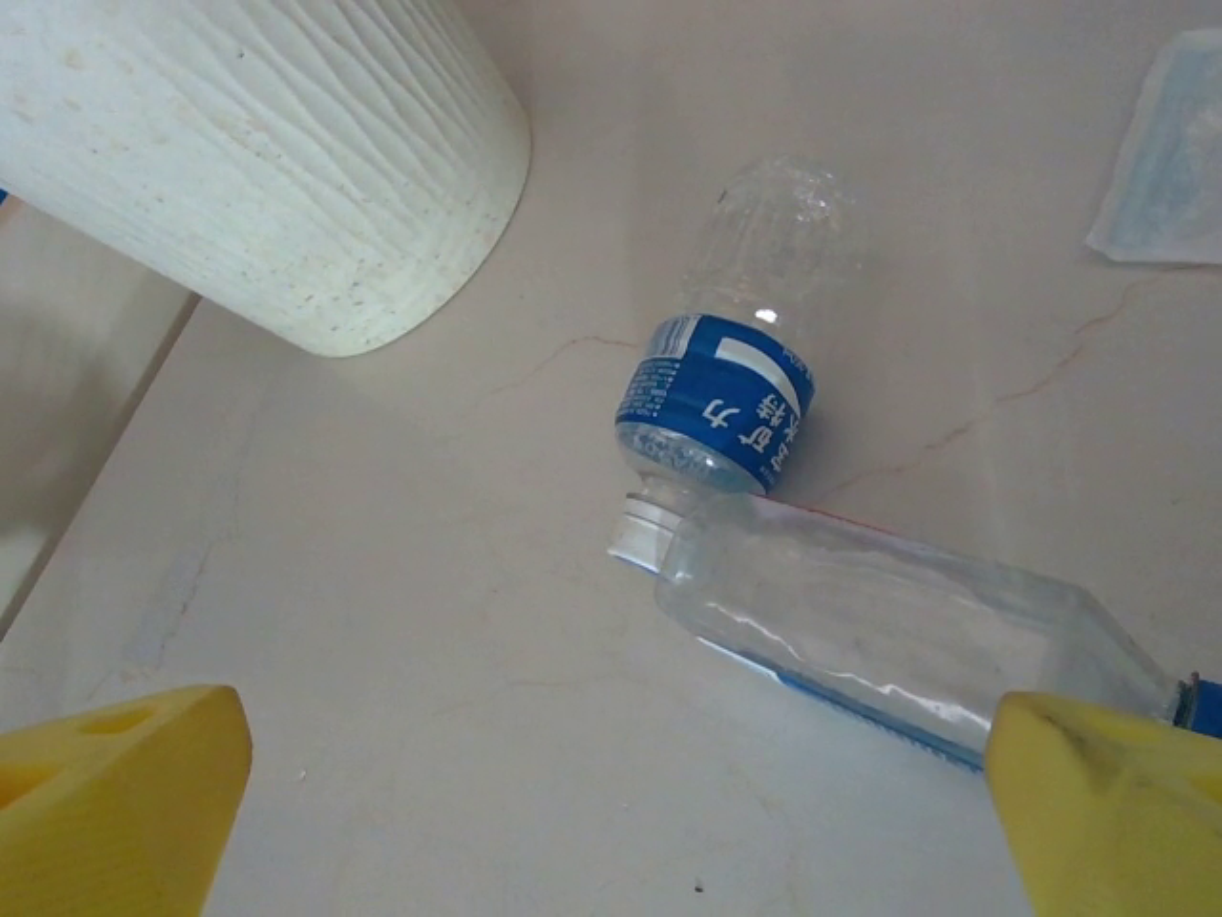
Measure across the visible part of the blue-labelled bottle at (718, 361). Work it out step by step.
Actual span ≈ 6.2 cm
Edges: (655, 333), (812, 402)
Span in the image = sqrt((812 - 655)^2 + (402 - 333)^2) = 171 px
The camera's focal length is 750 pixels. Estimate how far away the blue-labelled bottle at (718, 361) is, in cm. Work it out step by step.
Distance = focal length * actual span / span in the image = 750 * 6.2 / 171 = 27.2 cm
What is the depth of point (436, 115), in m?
0.383
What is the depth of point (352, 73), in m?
0.339
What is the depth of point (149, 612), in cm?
47.3
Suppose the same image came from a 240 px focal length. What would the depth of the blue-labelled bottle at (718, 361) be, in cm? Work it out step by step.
Distance = focal length * actual span / span in the image = 240 * 6.2 / 171 = 8.7 cm
